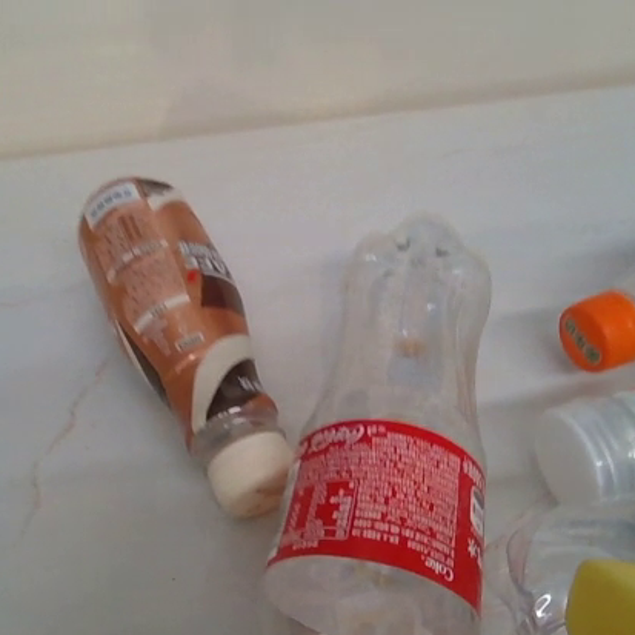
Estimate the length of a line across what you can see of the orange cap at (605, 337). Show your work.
Real size ≈ 3.0 cm
Edge pixels: (592, 296), (616, 367)
Apparent size = √((616 − 592)² + (367 − 296)²) = 75 px
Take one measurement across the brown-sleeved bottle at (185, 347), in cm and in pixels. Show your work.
Real size ≈ 4.8 cm
Edge pixels: (139, 371), (245, 318)
Apparent size = √((245 − 139)² + (371 − 318)²) = 119 px
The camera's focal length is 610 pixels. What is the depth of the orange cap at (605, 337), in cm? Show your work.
Distance from the camera = focal length × real size ÷ apparent size = 610 × 3.0 ÷ 75 = 24.4 cm
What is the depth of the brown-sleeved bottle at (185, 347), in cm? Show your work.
Distance from the camera = focal length × real size ÷ apparent size = 610 × 4.8 ÷ 119 = 24.6 cm
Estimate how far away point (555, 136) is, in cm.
39.9
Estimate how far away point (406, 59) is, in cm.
42.3
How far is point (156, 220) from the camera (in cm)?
26.4
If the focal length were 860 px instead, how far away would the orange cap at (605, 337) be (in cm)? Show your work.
Distance from the camera = focal length × real size ÷ apparent size = 860 × 3.0 ÷ 75 = 34.4 cm
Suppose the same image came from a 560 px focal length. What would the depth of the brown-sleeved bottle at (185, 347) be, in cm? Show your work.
Distance from the camera = focal length × real size ÷ apparent size = 560 × 4.8 ÷ 119 = 22.6 cm
